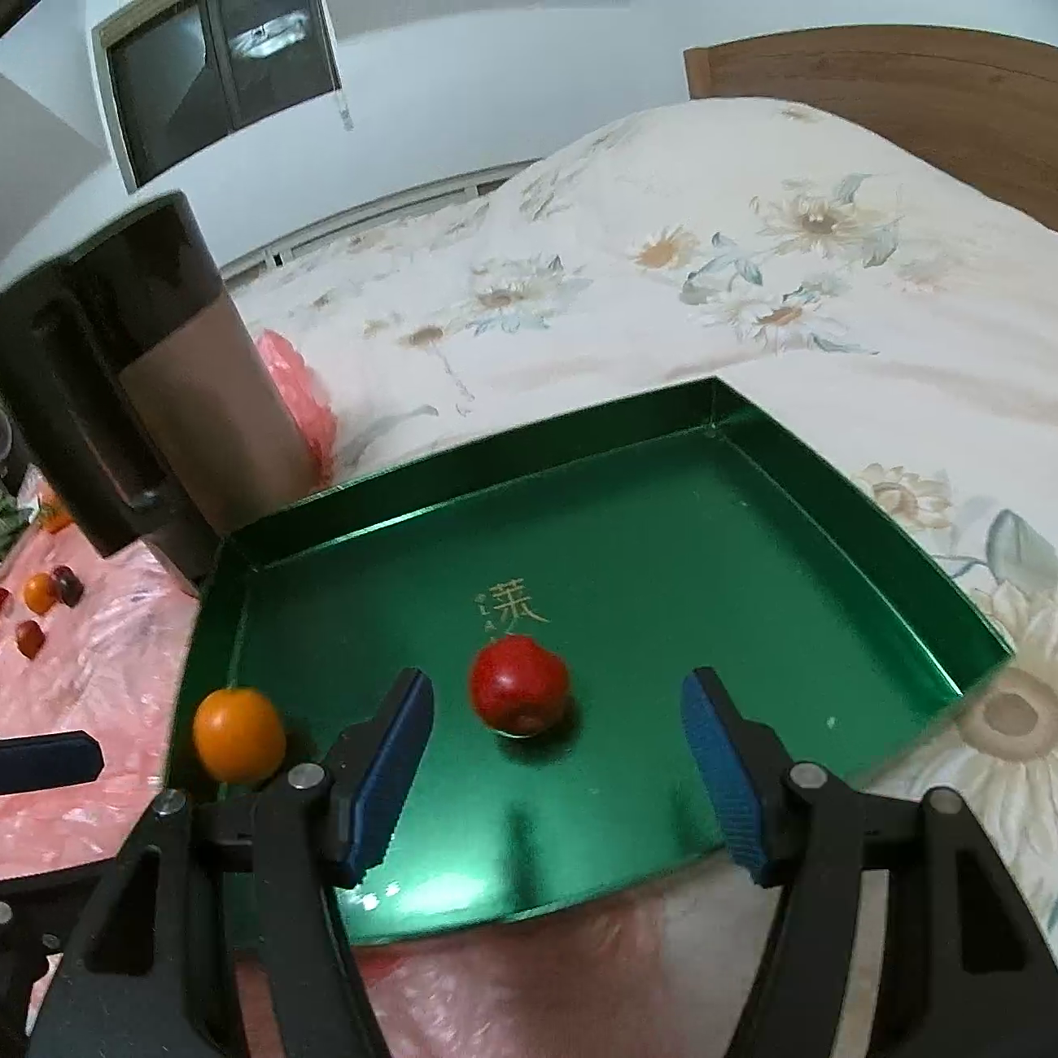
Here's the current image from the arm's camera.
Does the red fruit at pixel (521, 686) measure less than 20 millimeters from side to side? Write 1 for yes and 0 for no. 0
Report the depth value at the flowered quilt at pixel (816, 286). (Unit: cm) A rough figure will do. approximately 38 centimeters
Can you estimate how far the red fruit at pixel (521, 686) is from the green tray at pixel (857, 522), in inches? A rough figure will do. approximately 6 inches
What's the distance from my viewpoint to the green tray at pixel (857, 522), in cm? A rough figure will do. approximately 19 centimeters
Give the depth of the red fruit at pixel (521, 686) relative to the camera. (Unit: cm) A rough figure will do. approximately 15 centimeters
